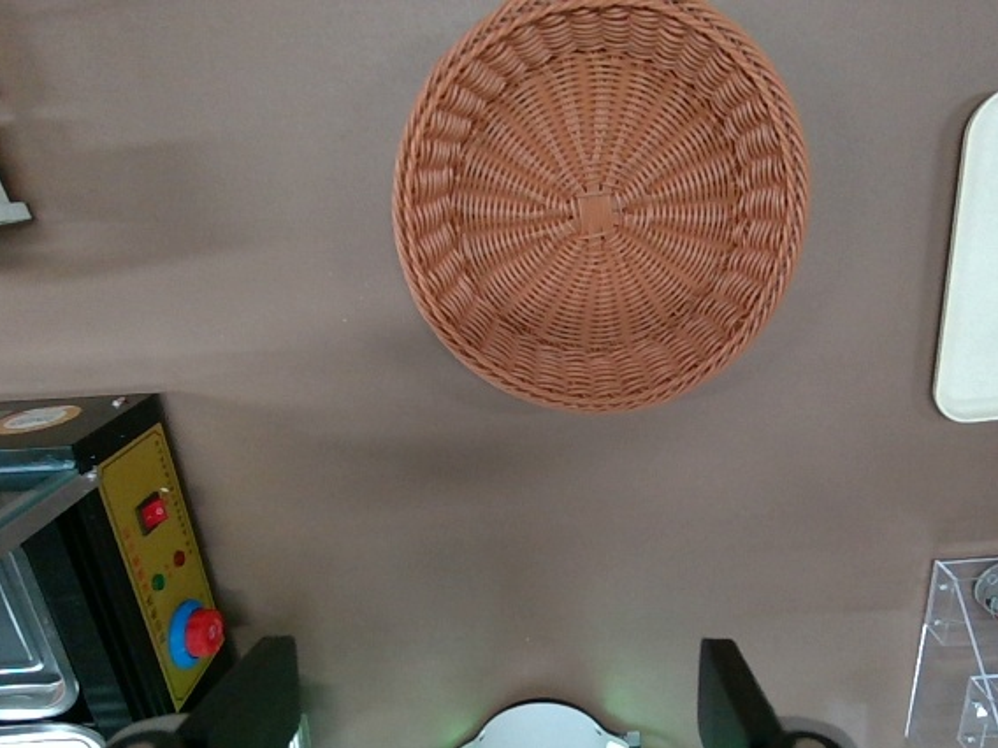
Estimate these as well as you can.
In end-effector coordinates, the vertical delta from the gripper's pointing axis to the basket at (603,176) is 7 inches up.
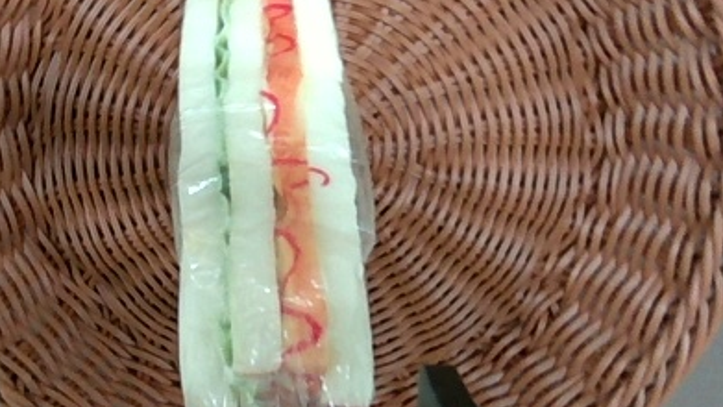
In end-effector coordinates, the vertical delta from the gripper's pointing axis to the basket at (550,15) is 3 inches up.
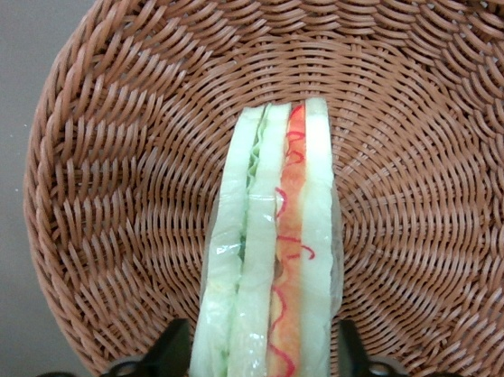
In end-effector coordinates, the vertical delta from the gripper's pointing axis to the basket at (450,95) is 5 inches up.
